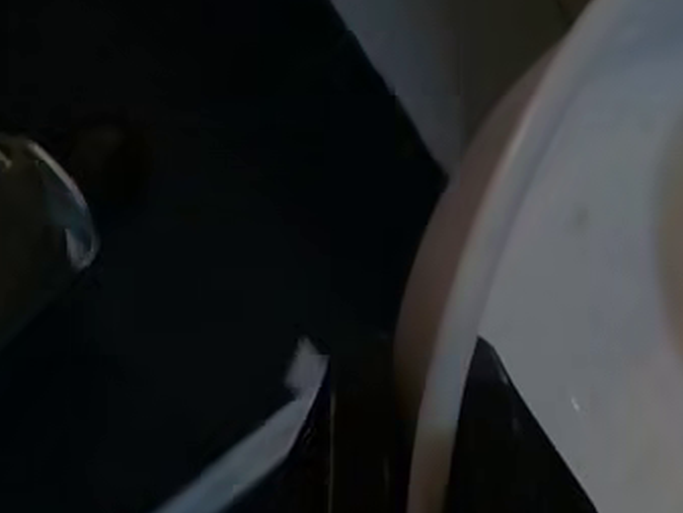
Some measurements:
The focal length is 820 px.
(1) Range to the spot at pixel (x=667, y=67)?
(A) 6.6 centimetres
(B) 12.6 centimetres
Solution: B
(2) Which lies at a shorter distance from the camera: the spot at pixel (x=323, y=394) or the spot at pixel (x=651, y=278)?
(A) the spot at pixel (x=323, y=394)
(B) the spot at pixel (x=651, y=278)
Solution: A
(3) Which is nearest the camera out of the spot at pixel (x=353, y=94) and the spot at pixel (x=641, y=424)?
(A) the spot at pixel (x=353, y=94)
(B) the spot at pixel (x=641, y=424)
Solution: B
